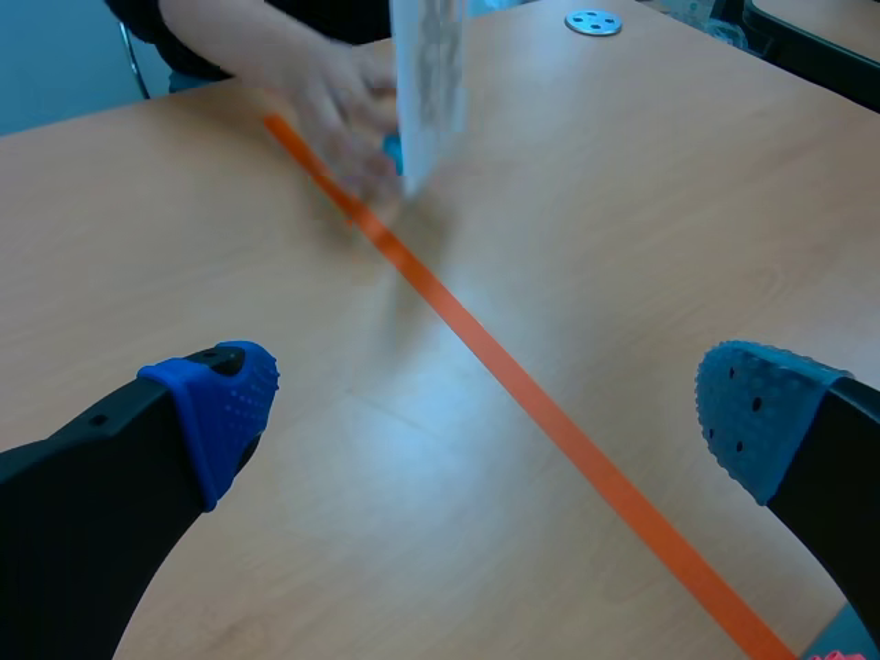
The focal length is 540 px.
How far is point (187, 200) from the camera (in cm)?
44.8
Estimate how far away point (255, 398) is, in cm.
10.2
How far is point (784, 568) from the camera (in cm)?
29.2
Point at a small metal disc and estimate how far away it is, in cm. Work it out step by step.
Location: (587, 21)
Edge pixels: (565, 22), (622, 22)
Span in pixels = 622 − 565 = 57 px
Real span ≈ 7.6 cm
Distance = focal length × real span / span in pixels = 540 × 7.6 / 57 = 72.0 cm
